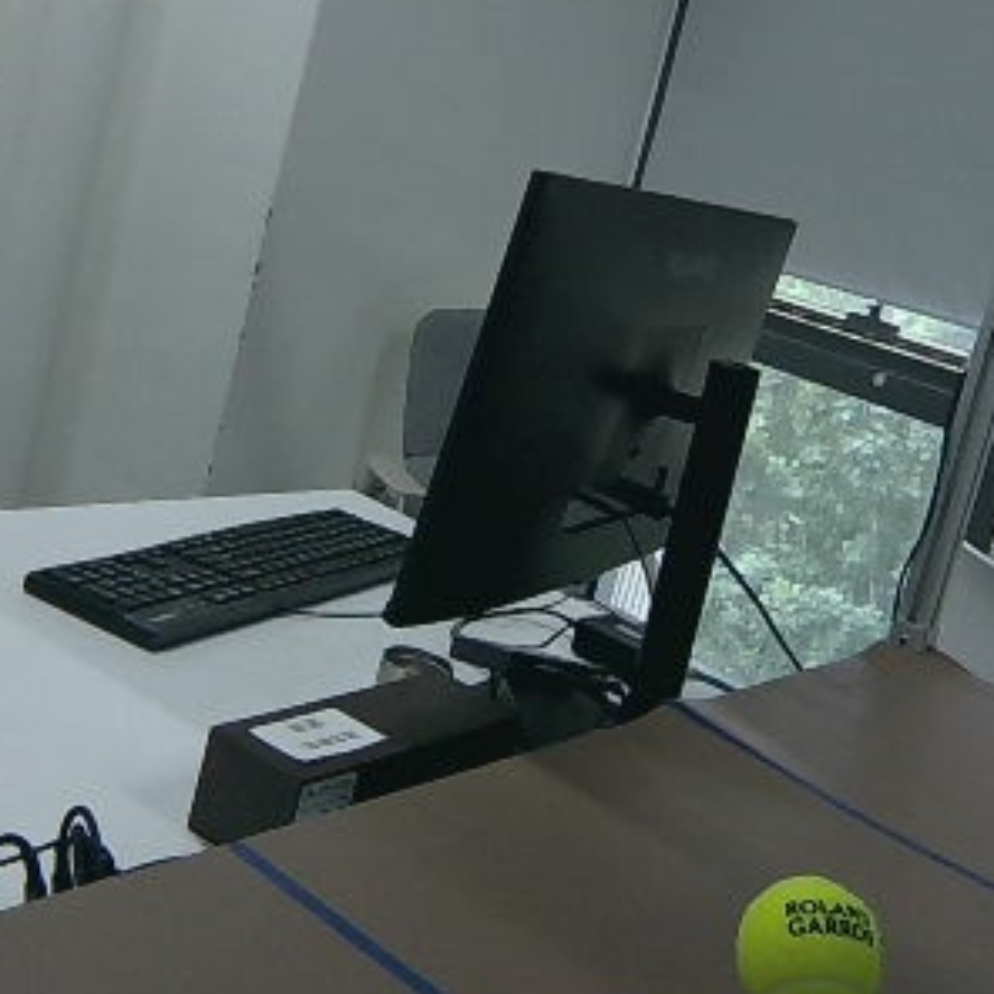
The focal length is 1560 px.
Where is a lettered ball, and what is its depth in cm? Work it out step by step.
Position in the image: (807, 931)
Edges: (737, 948), (881, 948)
Span in the image = 881 - 737 = 144 px
True span: about 6.6 cm
Distance from the camera = focal length * true span / span in the image = 1560 * 6.6 / 144 = 71.5 cm
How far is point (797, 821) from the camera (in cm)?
95.8
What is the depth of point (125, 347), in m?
2.511
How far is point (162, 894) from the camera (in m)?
0.703
